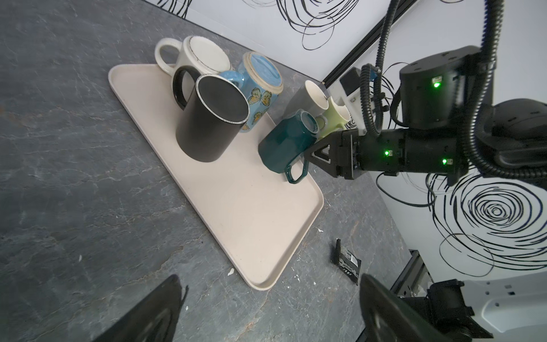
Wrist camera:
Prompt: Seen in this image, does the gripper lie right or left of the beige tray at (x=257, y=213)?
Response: right

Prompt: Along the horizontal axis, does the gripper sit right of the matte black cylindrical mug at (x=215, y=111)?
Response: yes

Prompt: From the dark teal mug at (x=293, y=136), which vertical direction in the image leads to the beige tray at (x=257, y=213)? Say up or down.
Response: down

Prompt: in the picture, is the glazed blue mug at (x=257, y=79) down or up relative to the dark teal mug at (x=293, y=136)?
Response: up

